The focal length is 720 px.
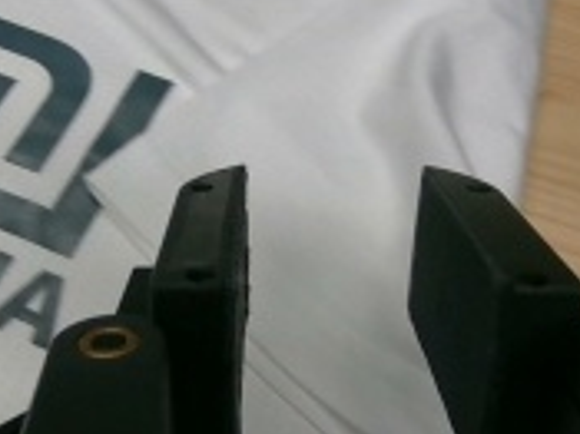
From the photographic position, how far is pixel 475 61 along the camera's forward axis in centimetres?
21.2

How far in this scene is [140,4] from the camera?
0.670 feet

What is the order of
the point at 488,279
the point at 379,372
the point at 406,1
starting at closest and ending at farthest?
the point at 488,279, the point at 379,372, the point at 406,1

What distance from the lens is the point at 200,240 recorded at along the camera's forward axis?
83 millimetres

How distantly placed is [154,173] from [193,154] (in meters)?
0.012

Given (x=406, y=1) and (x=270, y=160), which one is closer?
(x=270, y=160)

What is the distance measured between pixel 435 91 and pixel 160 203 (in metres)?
0.085

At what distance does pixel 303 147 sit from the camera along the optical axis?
189 millimetres

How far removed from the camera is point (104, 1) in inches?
8.00

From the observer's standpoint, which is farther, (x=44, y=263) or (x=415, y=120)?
(x=415, y=120)

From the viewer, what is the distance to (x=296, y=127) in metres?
0.192

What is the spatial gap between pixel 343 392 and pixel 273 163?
0.198 feet

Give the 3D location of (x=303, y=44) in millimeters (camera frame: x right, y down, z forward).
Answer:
(4, -49, 205)

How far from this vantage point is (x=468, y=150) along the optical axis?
0.196 metres

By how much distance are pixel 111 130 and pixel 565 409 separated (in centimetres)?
13.8

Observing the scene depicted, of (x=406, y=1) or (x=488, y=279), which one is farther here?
(x=406, y=1)

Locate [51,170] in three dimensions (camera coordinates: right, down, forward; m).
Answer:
(-0.059, -0.012, 0.176)

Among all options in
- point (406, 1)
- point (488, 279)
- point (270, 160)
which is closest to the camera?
point (488, 279)

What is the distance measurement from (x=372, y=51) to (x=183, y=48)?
0.177 ft

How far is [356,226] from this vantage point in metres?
0.181

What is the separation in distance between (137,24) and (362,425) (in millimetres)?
124

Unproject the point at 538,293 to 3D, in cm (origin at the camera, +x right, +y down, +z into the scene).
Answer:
(2.5, 0.8, 7.3)

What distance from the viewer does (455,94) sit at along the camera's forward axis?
0.672ft
